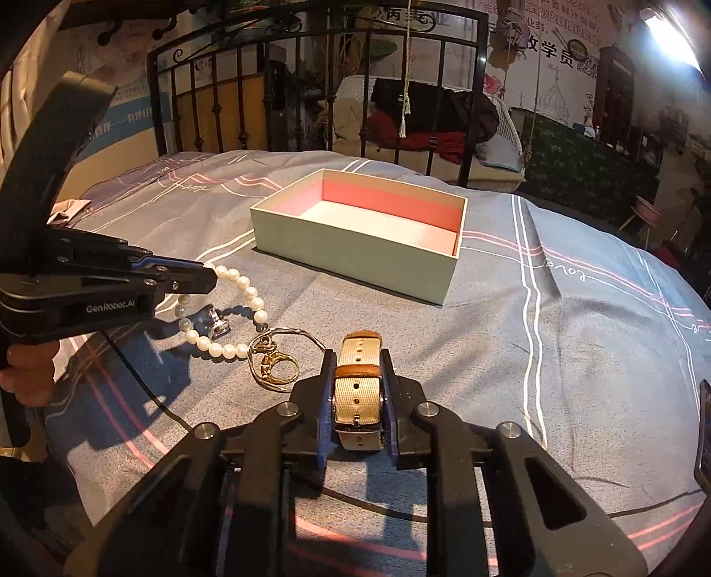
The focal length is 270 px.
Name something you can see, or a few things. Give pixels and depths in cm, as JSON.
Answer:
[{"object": "watch", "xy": [358, 397], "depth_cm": 9.0}]

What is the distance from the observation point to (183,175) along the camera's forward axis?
1.604 ft

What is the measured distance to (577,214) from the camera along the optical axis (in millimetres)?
1790

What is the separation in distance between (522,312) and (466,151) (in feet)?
2.49

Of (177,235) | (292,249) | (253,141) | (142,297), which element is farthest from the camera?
(253,141)

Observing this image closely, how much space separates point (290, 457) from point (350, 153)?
1.43 m

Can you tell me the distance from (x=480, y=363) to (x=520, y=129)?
2381 mm

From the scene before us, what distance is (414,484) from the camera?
3.99 inches

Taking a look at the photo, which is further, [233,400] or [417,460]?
[233,400]

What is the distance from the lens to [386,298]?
0.23 m

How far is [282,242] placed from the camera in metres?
0.26

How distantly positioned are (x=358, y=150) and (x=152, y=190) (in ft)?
3.58

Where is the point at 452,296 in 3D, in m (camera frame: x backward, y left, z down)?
(-0.233, -0.087, 0.009)

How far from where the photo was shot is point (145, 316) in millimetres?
98

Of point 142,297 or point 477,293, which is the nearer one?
point 142,297

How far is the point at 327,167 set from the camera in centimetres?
44.6

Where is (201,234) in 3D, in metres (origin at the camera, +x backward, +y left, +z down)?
(-0.285, 0.181, -0.062)

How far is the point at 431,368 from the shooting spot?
167 mm
